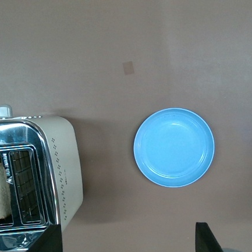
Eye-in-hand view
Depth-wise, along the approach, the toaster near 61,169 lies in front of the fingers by 11 inches.
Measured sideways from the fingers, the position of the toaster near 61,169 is 6 inches to the left.
